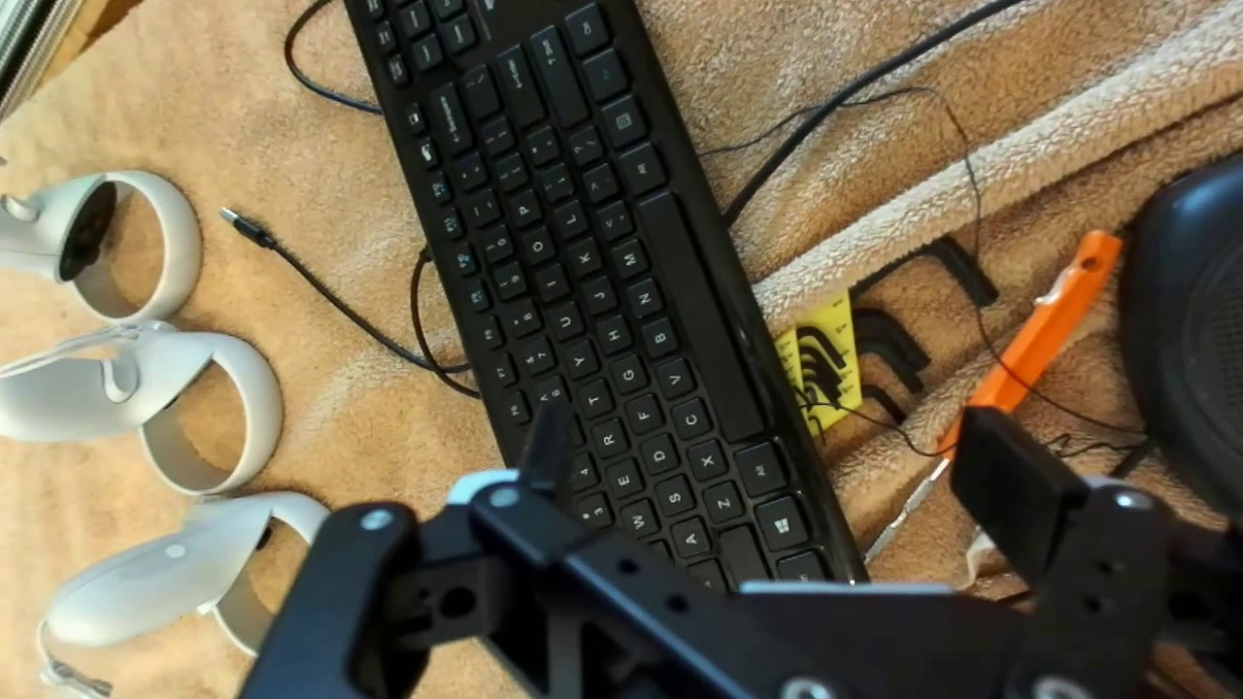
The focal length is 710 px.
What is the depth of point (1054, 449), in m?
0.279
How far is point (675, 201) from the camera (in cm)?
31.3
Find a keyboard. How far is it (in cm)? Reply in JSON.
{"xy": [593, 278], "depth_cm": 32.5}
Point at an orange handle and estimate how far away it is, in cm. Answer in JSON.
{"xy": [1063, 304], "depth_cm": 27.0}
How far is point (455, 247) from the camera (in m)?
0.342
